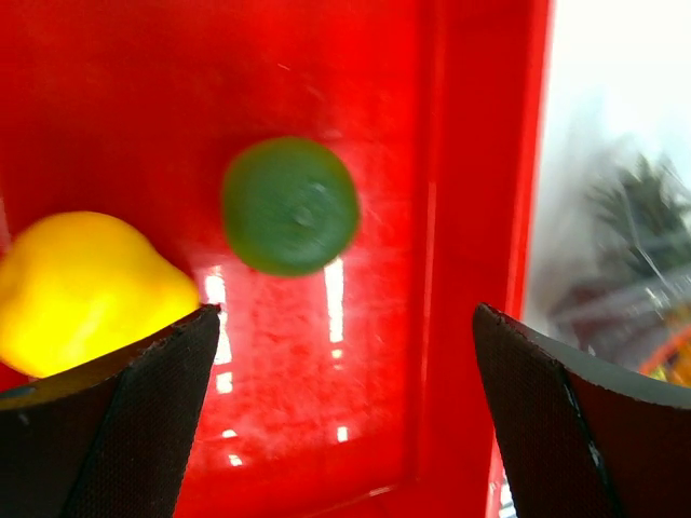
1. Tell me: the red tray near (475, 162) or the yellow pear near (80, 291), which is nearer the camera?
Of the red tray near (475, 162) and the yellow pear near (80, 291), the shallower in depth is the yellow pear.
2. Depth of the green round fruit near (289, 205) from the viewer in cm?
The depth of the green round fruit near (289, 205) is 20.2 cm.
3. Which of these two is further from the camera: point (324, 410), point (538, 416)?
Of point (324, 410) and point (538, 416), the one sitting further away is point (324, 410).
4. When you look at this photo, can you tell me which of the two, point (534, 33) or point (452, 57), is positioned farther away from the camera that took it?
As for point (534, 33) and point (452, 57), the farther away is point (452, 57).
